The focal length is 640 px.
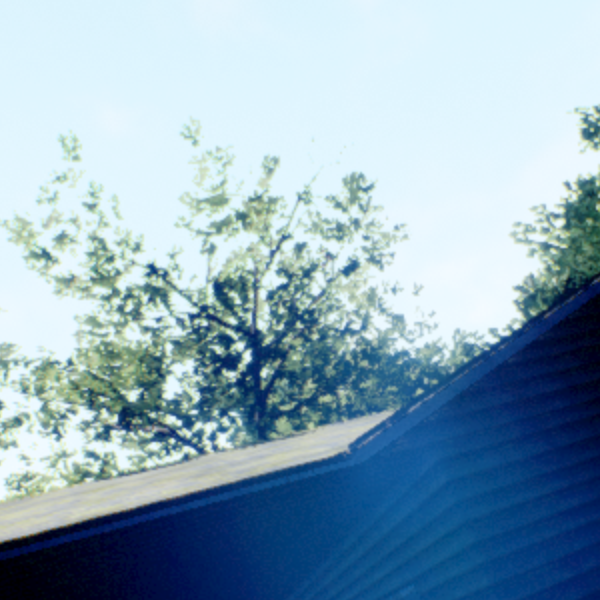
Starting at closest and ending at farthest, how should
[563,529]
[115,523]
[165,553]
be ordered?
[115,523]
[563,529]
[165,553]

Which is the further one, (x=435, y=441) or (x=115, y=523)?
(x=435, y=441)

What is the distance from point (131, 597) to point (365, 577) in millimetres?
3439

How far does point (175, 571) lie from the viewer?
823cm

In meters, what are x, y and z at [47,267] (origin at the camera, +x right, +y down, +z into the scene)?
(-8.88, -0.89, 25.44)

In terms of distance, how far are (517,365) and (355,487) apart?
2.50 metres

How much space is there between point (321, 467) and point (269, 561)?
4817 millimetres

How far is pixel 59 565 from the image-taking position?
20.5 feet

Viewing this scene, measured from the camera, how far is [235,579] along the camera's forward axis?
34.0 feet

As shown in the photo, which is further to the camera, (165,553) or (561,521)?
(165,553)

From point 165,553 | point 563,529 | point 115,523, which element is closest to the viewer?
point 115,523

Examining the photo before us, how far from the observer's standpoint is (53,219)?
26983mm

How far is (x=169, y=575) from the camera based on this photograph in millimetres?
8330

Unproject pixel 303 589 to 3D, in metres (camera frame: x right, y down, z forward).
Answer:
(0.06, 6.53, 13.74)

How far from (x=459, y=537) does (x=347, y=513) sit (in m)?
2.41

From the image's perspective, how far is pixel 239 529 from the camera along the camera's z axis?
24.1 feet

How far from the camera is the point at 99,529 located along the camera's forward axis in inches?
211

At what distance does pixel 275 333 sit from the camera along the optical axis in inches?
1167

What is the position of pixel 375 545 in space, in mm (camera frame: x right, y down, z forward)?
(1104, 3649, 8989)

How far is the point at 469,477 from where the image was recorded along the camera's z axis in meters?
6.65

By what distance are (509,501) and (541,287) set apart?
27076mm

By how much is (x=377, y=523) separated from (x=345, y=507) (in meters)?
0.87

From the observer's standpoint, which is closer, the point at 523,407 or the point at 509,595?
the point at 509,595
